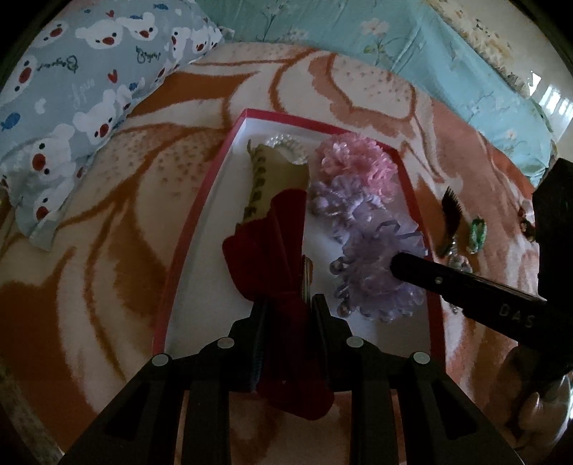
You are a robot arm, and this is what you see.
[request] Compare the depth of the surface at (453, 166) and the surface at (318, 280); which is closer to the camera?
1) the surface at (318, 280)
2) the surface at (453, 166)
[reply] 1)
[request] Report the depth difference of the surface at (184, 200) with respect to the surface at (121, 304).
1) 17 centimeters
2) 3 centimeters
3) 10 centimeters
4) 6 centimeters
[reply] 4)
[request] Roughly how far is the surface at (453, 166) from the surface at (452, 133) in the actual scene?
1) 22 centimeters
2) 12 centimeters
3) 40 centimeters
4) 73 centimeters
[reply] 2)
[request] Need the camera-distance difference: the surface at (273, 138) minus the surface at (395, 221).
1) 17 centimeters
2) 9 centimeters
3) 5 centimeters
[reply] 2)
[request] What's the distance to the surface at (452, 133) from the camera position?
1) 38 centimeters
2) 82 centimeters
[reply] 1)
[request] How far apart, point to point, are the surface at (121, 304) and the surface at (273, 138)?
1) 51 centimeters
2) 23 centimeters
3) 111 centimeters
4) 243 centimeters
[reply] 2)
